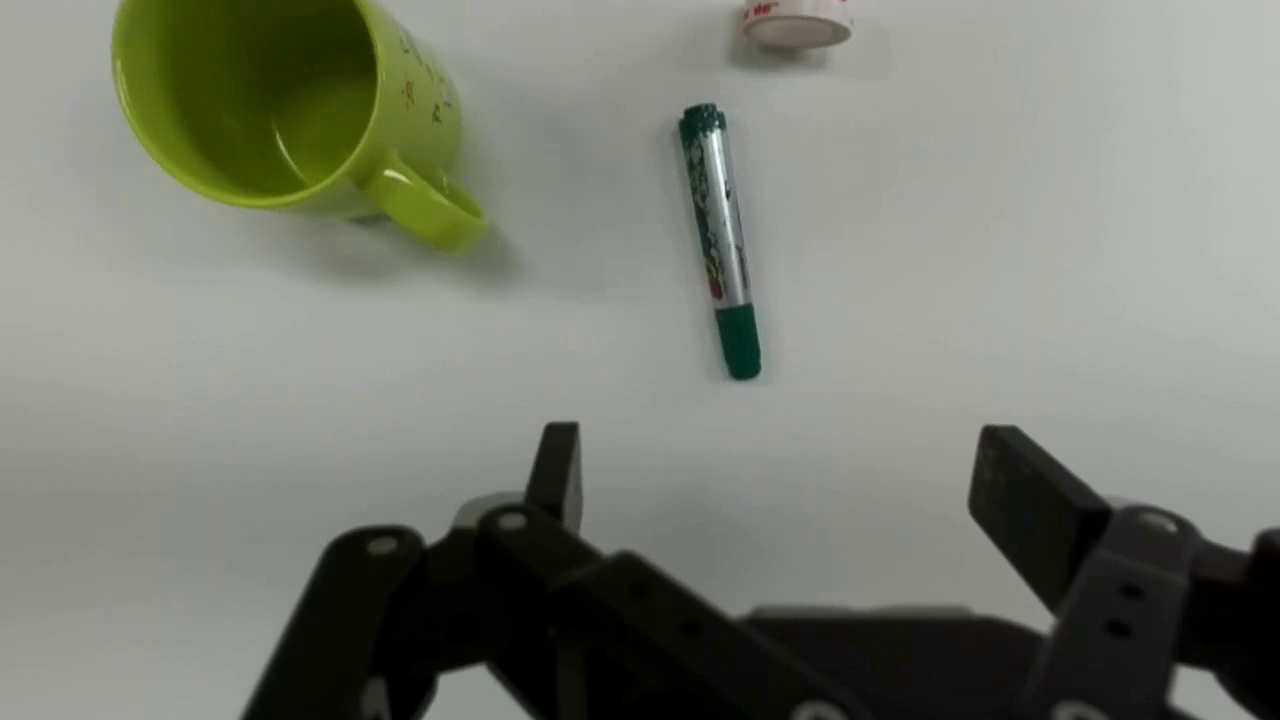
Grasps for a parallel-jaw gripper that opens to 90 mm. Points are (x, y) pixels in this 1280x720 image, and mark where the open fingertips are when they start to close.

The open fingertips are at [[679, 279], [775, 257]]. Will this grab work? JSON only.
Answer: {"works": true}

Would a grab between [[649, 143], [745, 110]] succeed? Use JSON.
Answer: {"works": false, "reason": "off_balance"}

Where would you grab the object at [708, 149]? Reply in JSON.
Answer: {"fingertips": [[677, 257], [769, 238]]}

